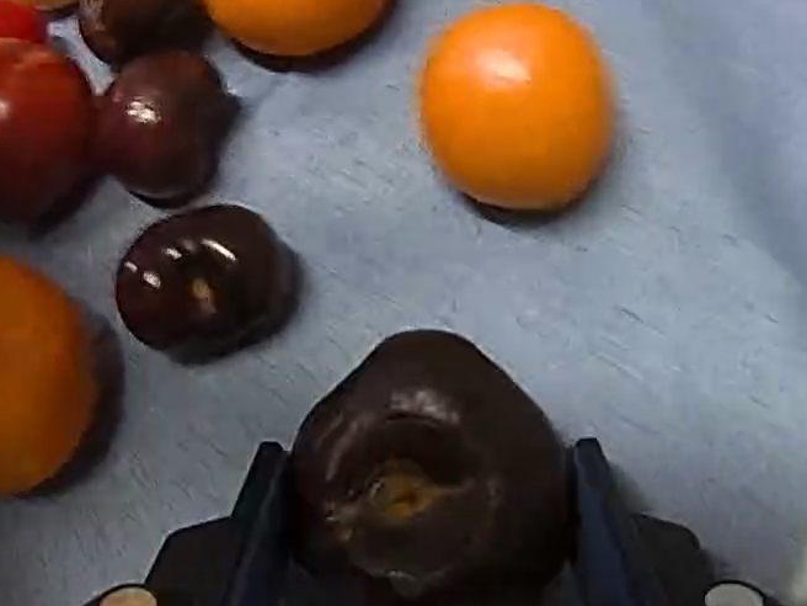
Query: Taking the orange at 516,96 as the starting point, is the dark purple fruit at 433,524 up or down in the frame?
Result: down
Query: From what you can see, is the dark purple fruit at 433,524 narrow enough to fit between fingers opened to 10 centimeters?
Result: yes
Query: Hey, in this wrist-cam shot, is the dark purple fruit at 433,524 down or up from the red fruit at 10,112?
Result: down
Query: Horizontal direction for moving the red fruit at 10,112 to the orange at 516,96? (left/right)
Result: right
Query: Looking at this image, is the orange at 516,96 narrow enough for a gripper whose fingers open to 8 centimeters?
Result: yes
Query: left or right: which way does the dark purple fruit at 433,524 go to reach the red fruit at 10,112?
Result: left
